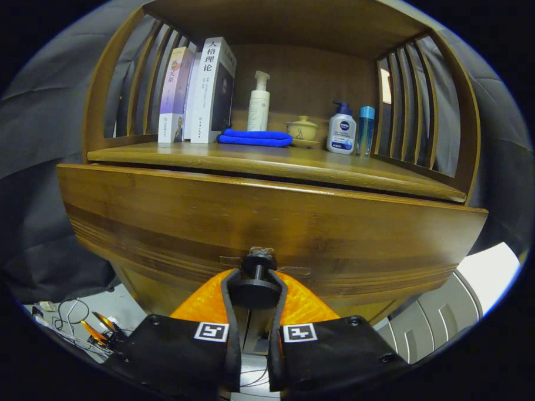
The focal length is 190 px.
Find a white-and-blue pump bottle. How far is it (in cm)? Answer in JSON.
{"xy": [343, 129], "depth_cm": 37.4}
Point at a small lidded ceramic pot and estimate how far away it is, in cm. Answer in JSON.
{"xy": [303, 130], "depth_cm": 38.2}
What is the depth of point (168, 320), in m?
0.07
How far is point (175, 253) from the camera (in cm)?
17.5
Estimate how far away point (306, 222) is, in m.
0.15
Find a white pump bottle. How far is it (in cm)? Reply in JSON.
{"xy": [259, 102], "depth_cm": 36.2}
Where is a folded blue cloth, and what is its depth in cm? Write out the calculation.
Location: (255, 137)
Endpoints: (218, 136), (292, 140)
Size in the image = √((292 - 218)² + (140 - 136)²) = 74 px
True size ≈ 13.6 cm
Depth = focal length × true size / size in the image = 190 × 13.6 / 74 = 34.9 cm
